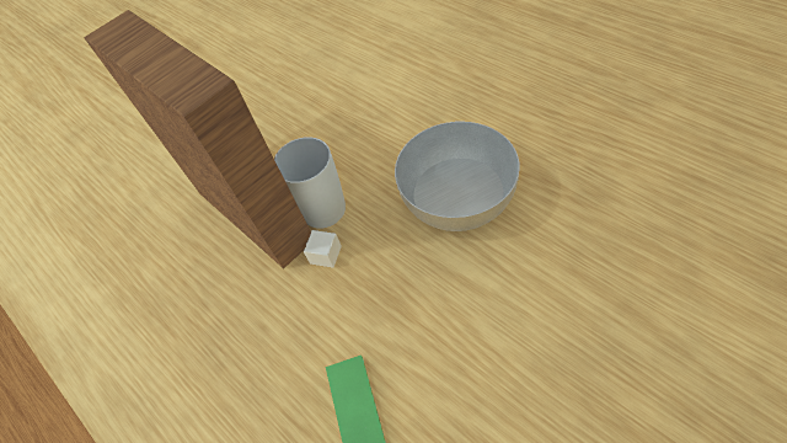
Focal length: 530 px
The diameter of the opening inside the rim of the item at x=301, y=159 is 5 cm.
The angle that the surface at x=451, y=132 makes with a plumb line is 7°.
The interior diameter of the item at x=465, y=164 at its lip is 12 cm.
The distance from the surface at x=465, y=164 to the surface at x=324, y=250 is 18 cm.
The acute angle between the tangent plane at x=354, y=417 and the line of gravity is 90°.
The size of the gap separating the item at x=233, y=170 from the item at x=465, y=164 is 10 cm.
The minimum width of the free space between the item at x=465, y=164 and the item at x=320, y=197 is 6 cm.
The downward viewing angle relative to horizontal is 55°.
